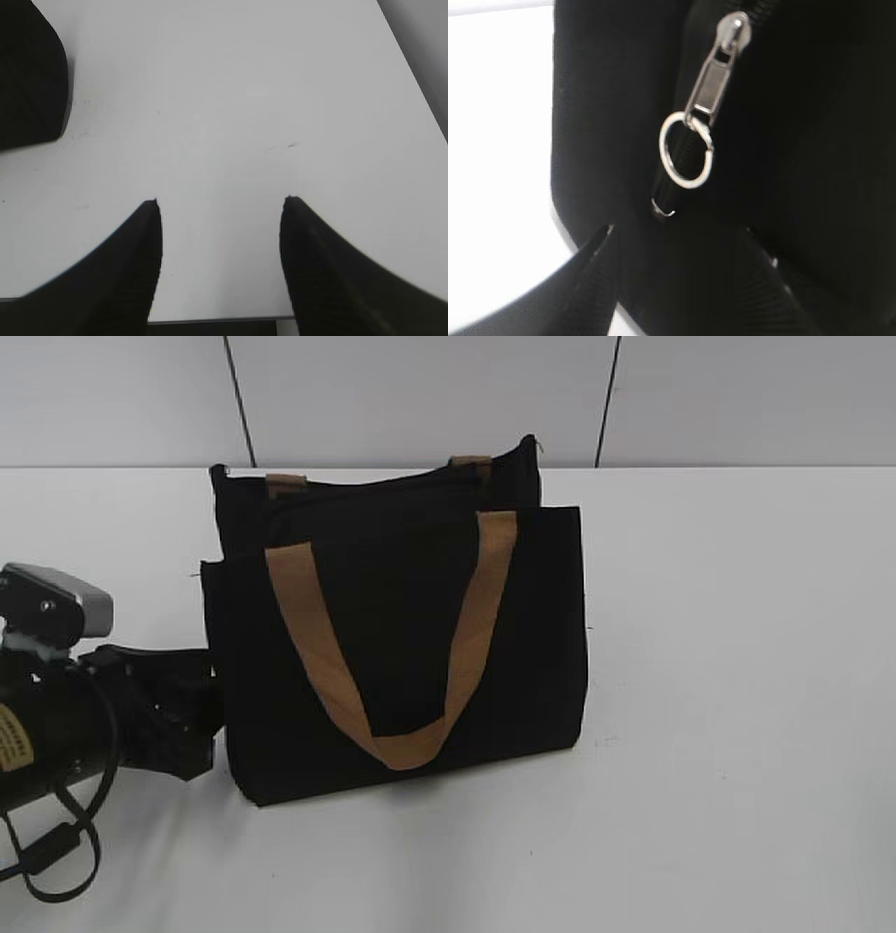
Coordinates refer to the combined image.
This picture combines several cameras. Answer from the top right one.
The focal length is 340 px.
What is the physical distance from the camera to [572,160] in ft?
0.566

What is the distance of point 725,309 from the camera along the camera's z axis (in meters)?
0.126

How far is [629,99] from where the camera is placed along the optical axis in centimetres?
13.3

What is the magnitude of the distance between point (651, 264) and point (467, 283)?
0.101 meters

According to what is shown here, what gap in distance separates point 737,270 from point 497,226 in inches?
5.96

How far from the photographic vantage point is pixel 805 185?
97 millimetres

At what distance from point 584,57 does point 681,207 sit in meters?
0.073

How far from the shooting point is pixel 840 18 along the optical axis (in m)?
0.080

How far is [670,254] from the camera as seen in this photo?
5.44 inches

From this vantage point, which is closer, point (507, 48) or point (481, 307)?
point (481, 307)

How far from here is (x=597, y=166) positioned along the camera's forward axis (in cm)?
15.9

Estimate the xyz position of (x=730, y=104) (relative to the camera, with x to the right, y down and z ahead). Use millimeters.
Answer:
(17, -16, 102)

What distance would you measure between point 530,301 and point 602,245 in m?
0.028

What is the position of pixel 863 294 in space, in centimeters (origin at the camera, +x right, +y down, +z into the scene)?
(5.1, 3.7, 9.3)

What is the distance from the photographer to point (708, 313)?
13.2 centimetres

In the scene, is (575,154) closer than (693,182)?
No

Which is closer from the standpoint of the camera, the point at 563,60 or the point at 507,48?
the point at 563,60
